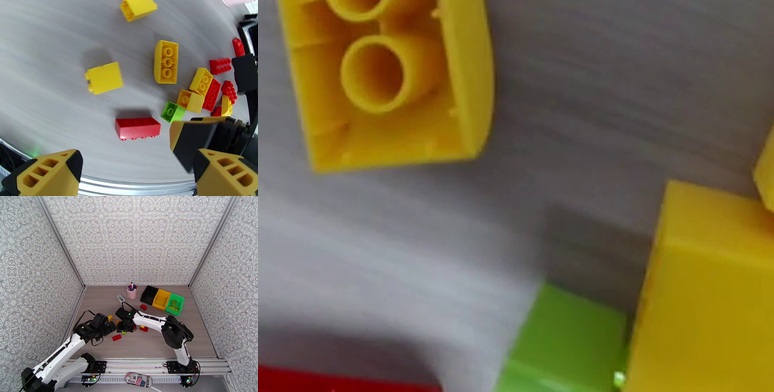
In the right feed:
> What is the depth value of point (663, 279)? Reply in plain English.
Looking through the camera, point (663, 279) is about 0.09 meters away.
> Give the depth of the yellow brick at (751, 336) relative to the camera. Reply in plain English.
Seen from the camera, the yellow brick at (751, 336) lies at a depth of 0.09 meters.
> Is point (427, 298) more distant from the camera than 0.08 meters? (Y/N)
Y
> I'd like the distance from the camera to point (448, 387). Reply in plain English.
Along the camera's viewing axis, point (448, 387) is 0.14 meters out.
